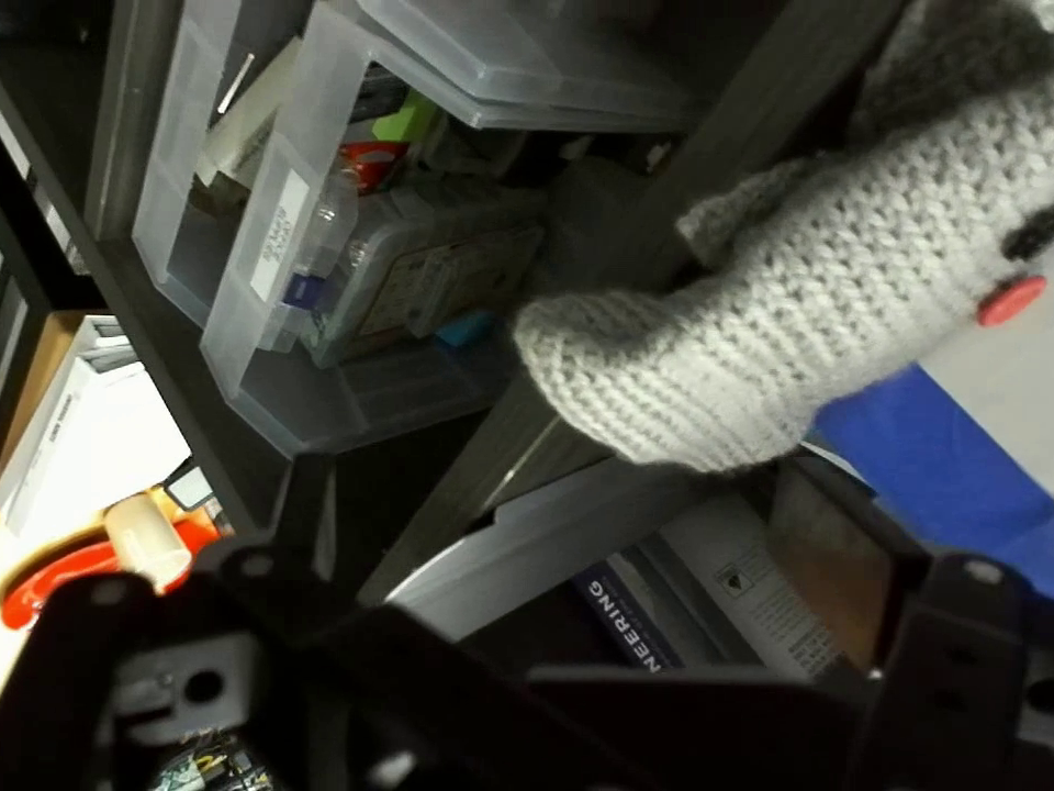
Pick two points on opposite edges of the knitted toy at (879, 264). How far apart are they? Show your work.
Real size ≈ 6.5 cm
Endpoints: (798, 161), (938, 340)
Size in pixels = √((938 - 798)² + (340 - 161)²) = 227 px
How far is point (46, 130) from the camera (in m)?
0.688
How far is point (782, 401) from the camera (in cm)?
25.5
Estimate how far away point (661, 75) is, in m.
0.476
